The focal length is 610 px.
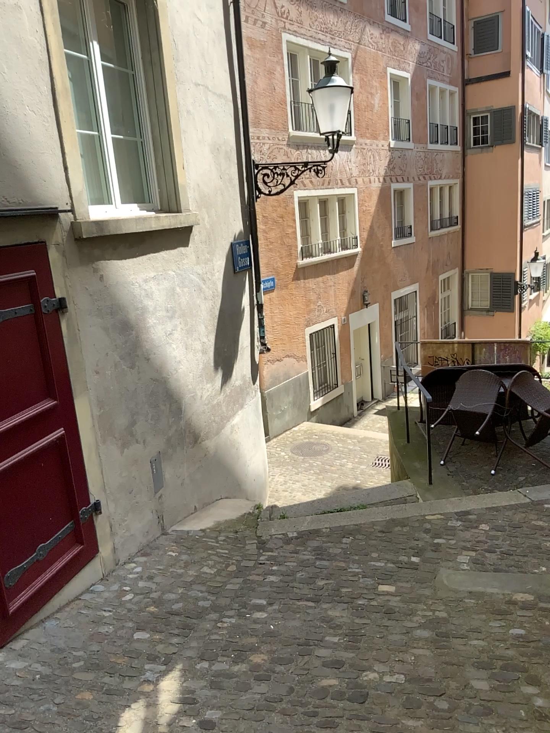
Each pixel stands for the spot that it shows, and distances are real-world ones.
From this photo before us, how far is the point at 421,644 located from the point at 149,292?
2970 millimetres

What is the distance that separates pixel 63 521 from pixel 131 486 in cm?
86

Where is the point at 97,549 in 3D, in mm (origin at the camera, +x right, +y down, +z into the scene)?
(-1137, 1180, 3885)

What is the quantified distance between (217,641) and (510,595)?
1.66m

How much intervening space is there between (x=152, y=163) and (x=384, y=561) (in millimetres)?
3388

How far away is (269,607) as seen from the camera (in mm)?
3488

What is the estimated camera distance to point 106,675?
2830mm

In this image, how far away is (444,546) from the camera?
4.27m

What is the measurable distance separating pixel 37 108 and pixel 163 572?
290 cm

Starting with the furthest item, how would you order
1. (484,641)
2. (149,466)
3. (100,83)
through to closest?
1. (149,466)
2. (100,83)
3. (484,641)

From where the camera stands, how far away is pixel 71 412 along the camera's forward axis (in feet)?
11.8

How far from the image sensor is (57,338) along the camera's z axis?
346 centimetres

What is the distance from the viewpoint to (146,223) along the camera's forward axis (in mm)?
4359

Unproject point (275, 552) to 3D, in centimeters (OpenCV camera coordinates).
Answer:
(-1, 134, 434)

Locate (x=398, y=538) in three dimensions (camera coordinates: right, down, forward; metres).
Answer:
(0.90, 1.28, 4.50)

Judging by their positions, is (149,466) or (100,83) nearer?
(100,83)

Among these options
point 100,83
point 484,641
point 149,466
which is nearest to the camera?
point 484,641

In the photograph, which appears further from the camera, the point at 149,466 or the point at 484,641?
the point at 149,466

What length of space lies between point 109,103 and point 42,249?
1.56m

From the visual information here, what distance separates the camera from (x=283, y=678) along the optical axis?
9.01 feet

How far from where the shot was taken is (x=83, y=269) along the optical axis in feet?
12.3

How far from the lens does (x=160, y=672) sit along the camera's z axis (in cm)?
285
